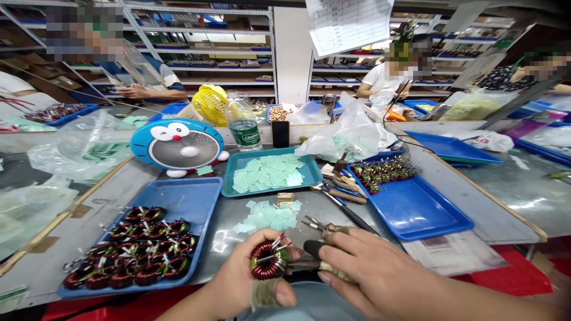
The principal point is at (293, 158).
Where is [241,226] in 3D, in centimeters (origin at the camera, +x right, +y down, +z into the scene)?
(-14.4, 25.2, 39.4)

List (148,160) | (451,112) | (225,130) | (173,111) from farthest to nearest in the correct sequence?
1. (173,111)
2. (451,112)
3. (225,130)
4. (148,160)

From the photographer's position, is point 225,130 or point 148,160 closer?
point 148,160

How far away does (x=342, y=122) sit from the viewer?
40.8 cm

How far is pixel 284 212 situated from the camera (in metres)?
0.420

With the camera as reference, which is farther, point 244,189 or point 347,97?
point 347,97

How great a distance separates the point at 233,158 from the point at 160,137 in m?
0.237

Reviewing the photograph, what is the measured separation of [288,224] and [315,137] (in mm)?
352

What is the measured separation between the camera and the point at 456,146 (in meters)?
0.748

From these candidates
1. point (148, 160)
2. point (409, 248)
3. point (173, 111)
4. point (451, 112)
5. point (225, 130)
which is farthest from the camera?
point (173, 111)

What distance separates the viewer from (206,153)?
0.514 metres

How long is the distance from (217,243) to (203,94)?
0.738m

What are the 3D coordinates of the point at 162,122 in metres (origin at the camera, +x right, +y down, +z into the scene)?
(-0.359, -0.132, 0.386)

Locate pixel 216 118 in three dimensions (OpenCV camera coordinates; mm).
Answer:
(-352, -249, 650)

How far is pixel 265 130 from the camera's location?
0.625 metres

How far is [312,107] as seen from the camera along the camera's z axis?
0.622 meters

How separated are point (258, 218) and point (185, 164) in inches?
14.83

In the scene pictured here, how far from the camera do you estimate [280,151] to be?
0.616m

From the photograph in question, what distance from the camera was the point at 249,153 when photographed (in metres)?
0.598

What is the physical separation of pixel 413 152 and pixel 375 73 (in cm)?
99.6

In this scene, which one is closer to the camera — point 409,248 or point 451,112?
point 409,248

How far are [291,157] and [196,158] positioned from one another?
35.3cm

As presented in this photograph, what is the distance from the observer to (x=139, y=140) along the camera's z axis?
0.382 metres
